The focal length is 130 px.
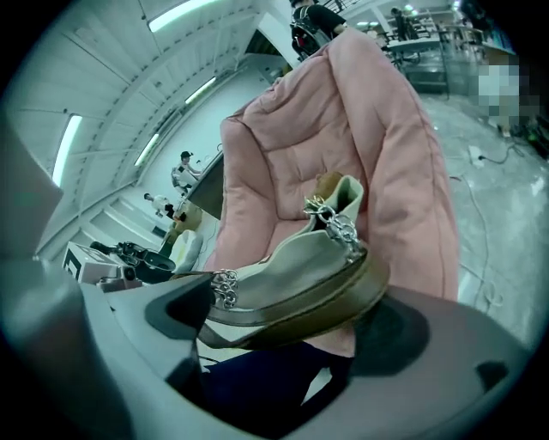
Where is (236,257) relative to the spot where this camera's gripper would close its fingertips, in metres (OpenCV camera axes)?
(-0.126, 0.081, 0.310)

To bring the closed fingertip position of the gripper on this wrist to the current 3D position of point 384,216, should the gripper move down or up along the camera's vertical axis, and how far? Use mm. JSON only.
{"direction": "up", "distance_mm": 56}

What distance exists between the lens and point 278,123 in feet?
1.263

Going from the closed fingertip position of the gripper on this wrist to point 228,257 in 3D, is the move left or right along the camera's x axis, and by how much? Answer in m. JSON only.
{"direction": "left", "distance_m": 0.150}

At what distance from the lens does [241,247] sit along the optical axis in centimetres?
43.2

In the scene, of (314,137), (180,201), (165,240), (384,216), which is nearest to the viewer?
(384,216)

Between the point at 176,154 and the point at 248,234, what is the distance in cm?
493.1

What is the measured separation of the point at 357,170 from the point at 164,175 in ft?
17.164

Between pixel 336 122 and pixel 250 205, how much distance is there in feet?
1.304

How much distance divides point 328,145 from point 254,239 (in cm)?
39.8

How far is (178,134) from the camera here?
328.0 cm

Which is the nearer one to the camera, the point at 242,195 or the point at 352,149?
the point at 352,149

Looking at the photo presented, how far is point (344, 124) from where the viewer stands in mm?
292

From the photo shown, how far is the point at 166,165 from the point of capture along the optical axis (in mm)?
3418

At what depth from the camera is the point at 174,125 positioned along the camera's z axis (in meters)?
3.058

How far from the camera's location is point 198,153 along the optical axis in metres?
3.833

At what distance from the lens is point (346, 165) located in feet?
1.096

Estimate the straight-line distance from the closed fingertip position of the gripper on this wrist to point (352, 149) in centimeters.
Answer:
38.2

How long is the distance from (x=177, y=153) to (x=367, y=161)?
203.30 inches

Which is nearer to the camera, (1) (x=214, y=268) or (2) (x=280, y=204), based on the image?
(1) (x=214, y=268)

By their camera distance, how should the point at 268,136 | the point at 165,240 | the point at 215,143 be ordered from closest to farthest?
the point at 268,136 < the point at 165,240 < the point at 215,143

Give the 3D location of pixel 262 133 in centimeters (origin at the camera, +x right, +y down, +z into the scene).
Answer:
(-4.8, -31.7, 43.7)

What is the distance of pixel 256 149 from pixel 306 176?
231 mm

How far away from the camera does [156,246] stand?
9.357 ft

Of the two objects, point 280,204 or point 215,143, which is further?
point 215,143

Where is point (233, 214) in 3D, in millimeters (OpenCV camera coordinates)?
(-156, -13, 469)

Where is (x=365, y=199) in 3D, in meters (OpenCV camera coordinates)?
(0.257, -0.051, 0.323)
